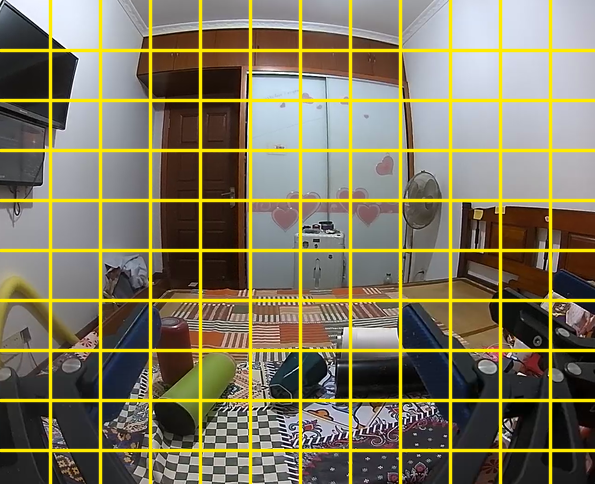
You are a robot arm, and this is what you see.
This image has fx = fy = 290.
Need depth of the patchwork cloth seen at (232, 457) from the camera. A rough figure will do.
The depth is 0.3 metres.
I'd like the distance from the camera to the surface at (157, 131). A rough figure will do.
The surface at (157, 131) sits about 2.6 metres away.
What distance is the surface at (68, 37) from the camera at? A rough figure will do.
Around 0.9 metres.
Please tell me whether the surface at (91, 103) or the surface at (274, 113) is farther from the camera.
It would be the surface at (274, 113).
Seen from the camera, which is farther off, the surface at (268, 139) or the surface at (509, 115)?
It would be the surface at (268, 139).
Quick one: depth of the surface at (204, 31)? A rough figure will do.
It's about 2.0 metres away.
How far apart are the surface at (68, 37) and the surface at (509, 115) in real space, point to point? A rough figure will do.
Around 2.6 metres.
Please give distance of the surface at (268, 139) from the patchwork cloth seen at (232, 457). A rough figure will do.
About 2.3 metres.
